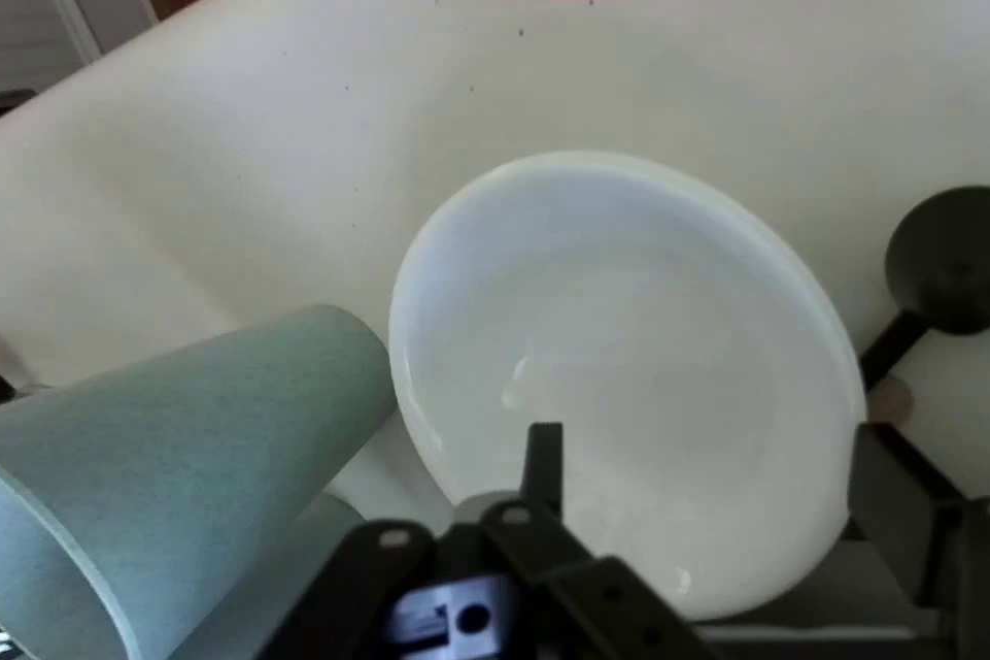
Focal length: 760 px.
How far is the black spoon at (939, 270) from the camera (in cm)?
16.8
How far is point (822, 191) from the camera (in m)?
0.186
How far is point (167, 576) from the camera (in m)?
0.195
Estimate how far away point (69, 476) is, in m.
0.184
